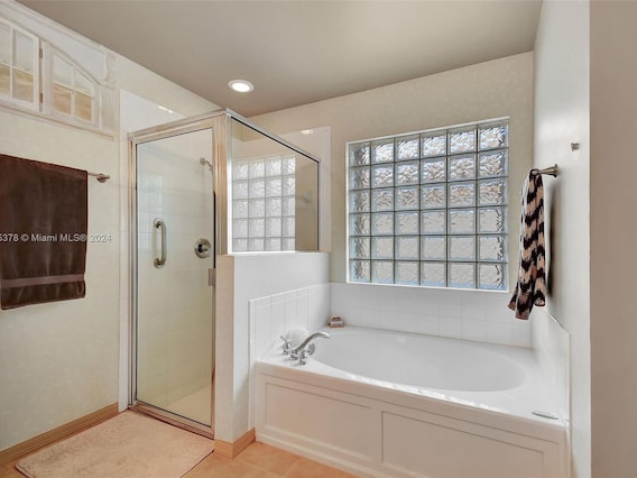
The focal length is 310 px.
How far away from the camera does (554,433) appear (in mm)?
1187

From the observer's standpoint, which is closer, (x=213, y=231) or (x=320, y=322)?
(x=213, y=231)

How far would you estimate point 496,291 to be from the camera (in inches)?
84.5

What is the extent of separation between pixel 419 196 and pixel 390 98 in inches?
34.3

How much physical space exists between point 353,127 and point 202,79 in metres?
1.30

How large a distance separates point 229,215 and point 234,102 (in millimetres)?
1590

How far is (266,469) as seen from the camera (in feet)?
5.25

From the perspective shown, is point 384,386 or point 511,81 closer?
point 384,386

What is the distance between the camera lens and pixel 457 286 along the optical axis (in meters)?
2.30

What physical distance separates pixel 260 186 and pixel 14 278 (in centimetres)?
138

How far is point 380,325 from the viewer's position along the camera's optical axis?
8.26 ft

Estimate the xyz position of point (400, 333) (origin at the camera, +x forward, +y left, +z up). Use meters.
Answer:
(2.39, -0.65, -0.75)

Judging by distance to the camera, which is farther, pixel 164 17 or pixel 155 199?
pixel 155 199

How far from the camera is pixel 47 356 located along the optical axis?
1788mm

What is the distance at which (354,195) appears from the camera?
2.71m

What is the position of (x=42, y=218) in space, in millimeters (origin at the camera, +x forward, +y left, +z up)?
(1712, 1510, 114)

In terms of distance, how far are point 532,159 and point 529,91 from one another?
48cm

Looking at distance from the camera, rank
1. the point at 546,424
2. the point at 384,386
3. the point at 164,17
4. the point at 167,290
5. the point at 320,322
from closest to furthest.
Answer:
the point at 546,424, the point at 384,386, the point at 164,17, the point at 167,290, the point at 320,322

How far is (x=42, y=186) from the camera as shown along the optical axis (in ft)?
5.60

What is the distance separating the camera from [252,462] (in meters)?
1.65

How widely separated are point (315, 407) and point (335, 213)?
1.57 m

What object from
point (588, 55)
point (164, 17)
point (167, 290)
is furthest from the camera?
point (167, 290)

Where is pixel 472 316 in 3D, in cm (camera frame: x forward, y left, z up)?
(220, -112, -57)
